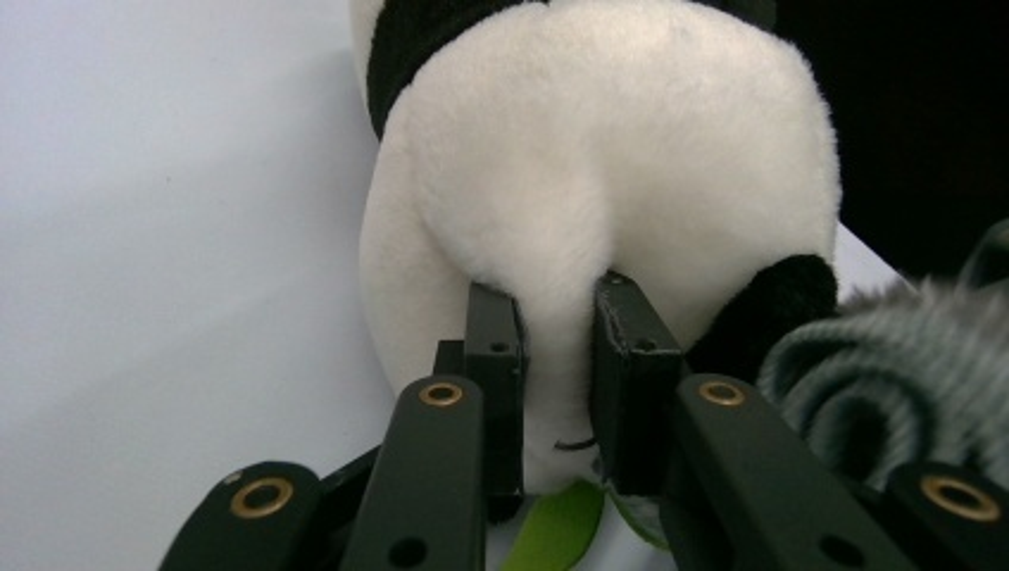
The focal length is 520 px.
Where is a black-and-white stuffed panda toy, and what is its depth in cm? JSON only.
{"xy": [596, 179], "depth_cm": 9.6}
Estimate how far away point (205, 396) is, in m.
0.145
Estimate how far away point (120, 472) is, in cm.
12.7
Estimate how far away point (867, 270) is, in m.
0.405
